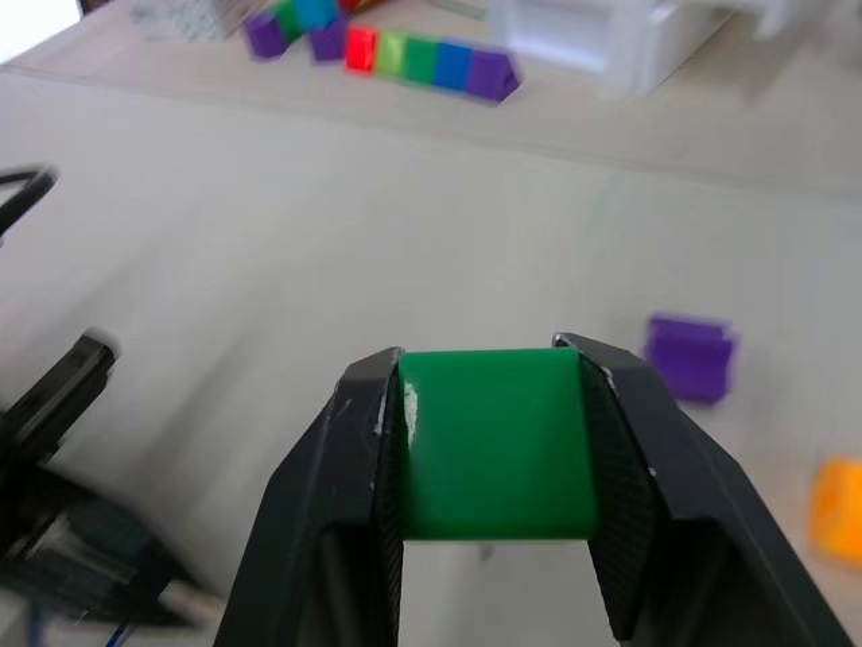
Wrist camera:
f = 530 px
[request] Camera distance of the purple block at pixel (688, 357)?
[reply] About 19.7 centimetres
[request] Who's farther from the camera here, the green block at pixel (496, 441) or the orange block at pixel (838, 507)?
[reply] The orange block
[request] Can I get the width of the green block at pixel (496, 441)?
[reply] About 2.7 centimetres
